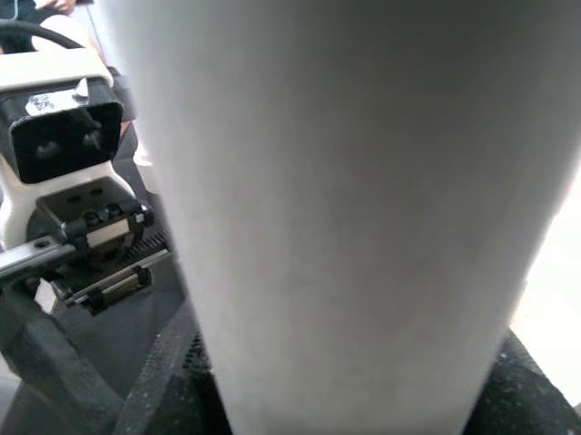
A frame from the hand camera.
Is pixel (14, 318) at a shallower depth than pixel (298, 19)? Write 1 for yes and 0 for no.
0
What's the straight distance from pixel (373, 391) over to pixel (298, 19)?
5.6 cm
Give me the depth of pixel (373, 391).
6.0 cm
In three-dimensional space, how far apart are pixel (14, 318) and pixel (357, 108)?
16.7 cm
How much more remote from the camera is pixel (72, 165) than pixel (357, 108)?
11.5 cm
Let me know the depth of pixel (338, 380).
6.0 cm
